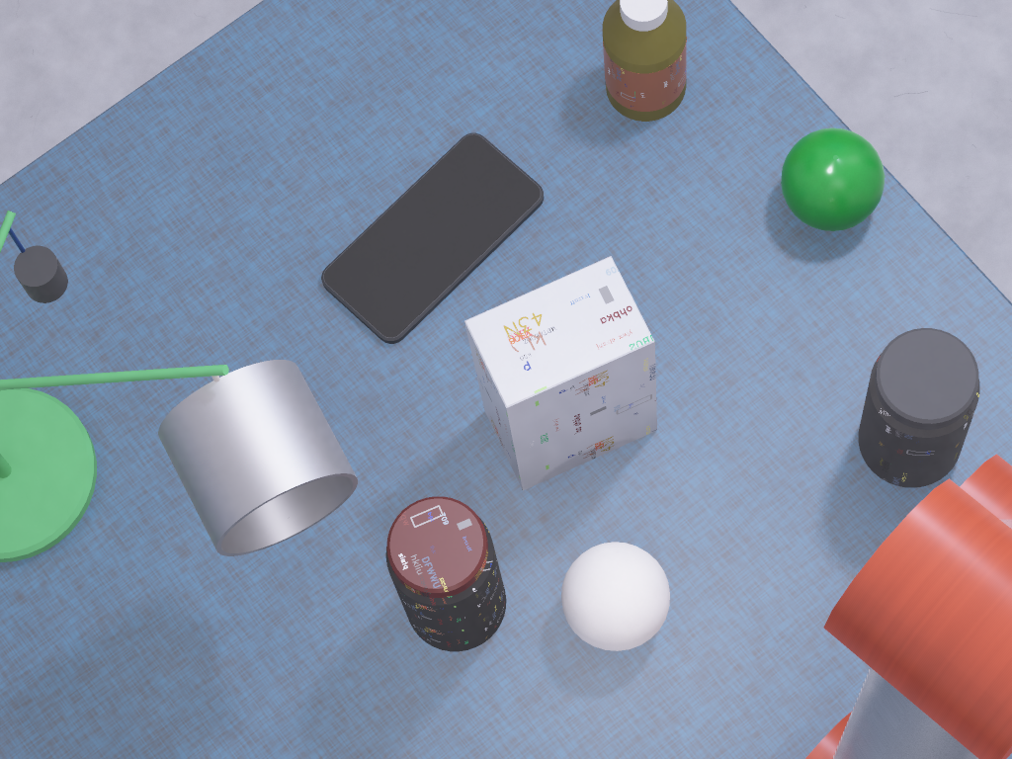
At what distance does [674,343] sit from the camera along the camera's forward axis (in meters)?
1.59

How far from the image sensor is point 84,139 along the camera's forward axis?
166.8cm

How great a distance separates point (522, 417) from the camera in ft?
4.71

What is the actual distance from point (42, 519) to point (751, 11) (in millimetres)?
1174

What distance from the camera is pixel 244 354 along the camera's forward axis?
1.61 m

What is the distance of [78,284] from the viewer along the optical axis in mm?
1631

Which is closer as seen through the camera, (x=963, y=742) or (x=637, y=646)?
(x=963, y=742)

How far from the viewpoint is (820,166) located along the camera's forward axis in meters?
1.55

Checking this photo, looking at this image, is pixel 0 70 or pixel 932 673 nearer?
pixel 932 673

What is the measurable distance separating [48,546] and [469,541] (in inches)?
12.31

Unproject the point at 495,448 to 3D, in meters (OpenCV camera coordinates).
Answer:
(-0.007, 0.044, 1.572)

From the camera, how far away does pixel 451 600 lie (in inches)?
55.70

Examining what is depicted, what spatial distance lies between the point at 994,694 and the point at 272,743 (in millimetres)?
665

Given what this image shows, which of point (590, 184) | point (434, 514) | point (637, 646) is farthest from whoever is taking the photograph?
point (590, 184)

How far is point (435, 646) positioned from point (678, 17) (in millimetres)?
430

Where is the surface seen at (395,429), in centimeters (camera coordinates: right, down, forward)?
(-7.1, 3.2, 158.1)

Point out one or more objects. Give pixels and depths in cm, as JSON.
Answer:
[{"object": "ball", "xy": [616, 596], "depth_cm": 146.6}, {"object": "phone", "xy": [432, 237], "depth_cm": 161.7}]

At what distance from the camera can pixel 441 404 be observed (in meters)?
1.58
